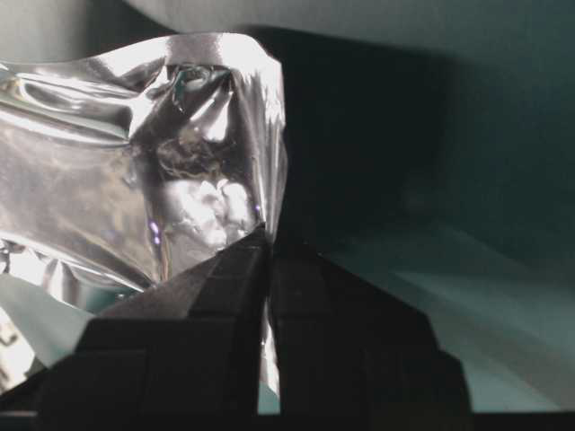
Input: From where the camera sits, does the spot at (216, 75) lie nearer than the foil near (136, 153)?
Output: yes
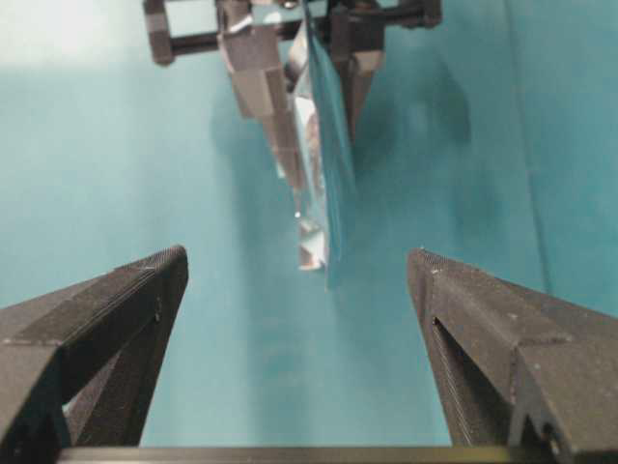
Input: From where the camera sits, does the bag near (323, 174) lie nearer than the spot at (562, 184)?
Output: yes
